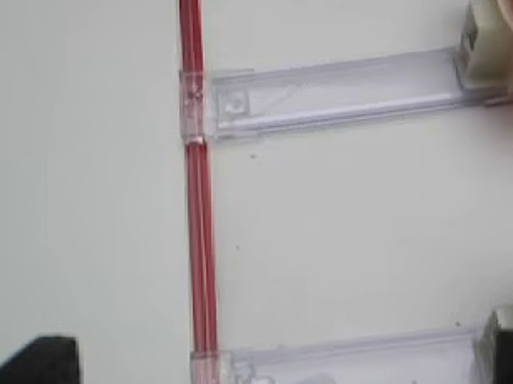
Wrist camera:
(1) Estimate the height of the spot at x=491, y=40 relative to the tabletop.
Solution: Its height is 3.7 centimetres.
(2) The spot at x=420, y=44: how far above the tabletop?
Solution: Its height is 0.0 centimetres.
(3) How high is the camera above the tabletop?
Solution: The camera is at 32.1 centimetres.
